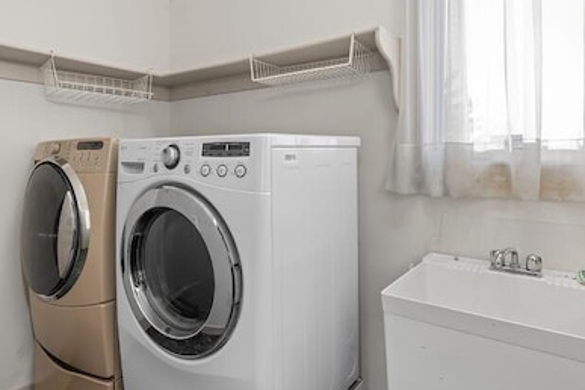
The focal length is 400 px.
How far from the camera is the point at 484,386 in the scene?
1.19 metres

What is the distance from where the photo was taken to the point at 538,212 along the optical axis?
58.6 inches

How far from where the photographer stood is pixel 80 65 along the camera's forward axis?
73.0 inches

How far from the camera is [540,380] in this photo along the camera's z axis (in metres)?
1.12

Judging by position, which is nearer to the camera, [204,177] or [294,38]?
[204,177]

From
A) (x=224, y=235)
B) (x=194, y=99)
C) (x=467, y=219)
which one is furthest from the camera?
(x=194, y=99)

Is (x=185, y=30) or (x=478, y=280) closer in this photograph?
(x=478, y=280)

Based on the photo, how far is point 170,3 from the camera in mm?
2483

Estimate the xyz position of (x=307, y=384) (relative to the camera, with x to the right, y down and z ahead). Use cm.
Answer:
(4, 60, 136)

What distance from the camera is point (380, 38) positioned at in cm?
152

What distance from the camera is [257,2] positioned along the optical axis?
82.1 inches

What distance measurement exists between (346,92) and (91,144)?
1118mm

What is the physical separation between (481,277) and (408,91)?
28.2 inches

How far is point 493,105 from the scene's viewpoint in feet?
4.89

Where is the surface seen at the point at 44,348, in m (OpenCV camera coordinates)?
(-1.10, 0.68, 1.72)

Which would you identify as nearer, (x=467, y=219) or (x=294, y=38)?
(x=467, y=219)

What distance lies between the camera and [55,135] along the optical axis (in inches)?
74.2

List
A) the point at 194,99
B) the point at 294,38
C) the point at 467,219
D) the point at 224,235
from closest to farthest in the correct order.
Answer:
the point at 224,235 → the point at 467,219 → the point at 294,38 → the point at 194,99

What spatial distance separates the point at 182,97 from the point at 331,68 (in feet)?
3.76

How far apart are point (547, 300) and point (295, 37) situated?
4.82 ft

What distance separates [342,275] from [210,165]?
706 mm

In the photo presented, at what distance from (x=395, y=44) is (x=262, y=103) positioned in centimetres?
75

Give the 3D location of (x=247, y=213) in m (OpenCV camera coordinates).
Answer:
(-0.13, 0.05, 1.11)
